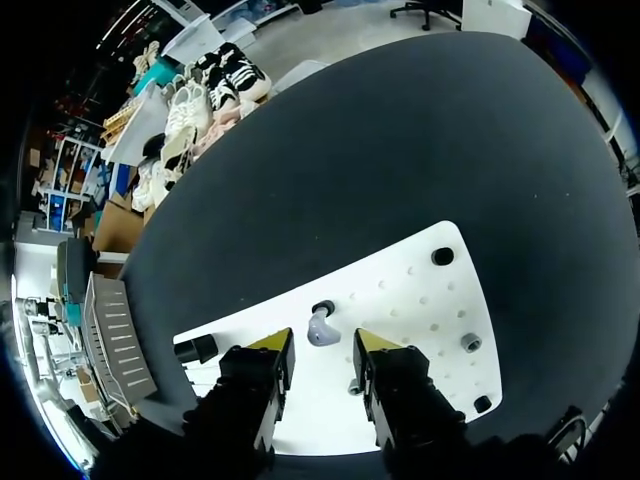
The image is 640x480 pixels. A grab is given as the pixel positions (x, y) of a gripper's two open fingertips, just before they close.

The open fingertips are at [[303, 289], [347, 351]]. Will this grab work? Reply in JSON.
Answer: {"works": true}

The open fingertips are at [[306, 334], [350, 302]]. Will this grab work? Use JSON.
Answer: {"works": true}

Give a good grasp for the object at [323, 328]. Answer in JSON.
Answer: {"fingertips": [[297, 342], [364, 295]]}

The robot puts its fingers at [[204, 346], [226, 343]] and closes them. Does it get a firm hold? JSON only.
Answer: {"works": true}

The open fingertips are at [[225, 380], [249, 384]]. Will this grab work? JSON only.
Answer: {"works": false, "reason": "misses"}

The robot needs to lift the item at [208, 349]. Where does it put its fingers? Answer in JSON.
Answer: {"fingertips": [[196, 329], [233, 352]]}

